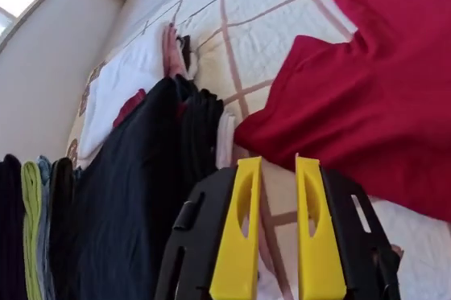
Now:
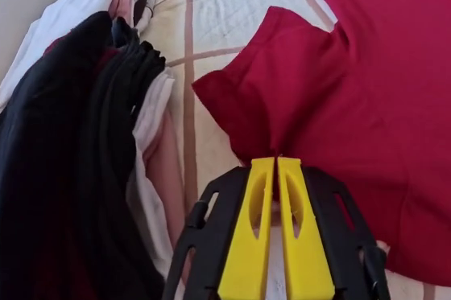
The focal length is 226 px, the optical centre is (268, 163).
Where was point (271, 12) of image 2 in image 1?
[297, 41]
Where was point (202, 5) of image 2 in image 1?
[239, 41]
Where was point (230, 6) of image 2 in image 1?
[263, 37]
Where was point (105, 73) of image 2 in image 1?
[185, 127]
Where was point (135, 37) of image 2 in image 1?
[194, 88]
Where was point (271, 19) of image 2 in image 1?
[297, 48]
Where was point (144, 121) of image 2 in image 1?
[221, 156]
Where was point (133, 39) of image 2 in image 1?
[193, 90]
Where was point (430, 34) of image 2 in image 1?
[441, 20]
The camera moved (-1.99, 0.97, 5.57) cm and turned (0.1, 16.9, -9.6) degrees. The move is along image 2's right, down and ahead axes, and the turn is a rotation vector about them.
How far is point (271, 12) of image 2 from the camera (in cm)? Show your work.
Match in image 1: (297, 41)
Lens distortion: too large to triangulate
Depth ≈ 23.9 cm
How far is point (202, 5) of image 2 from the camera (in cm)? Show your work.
Match in image 1: (239, 41)
Lens distortion: too large to triangulate
Depth ≈ 28.8 cm
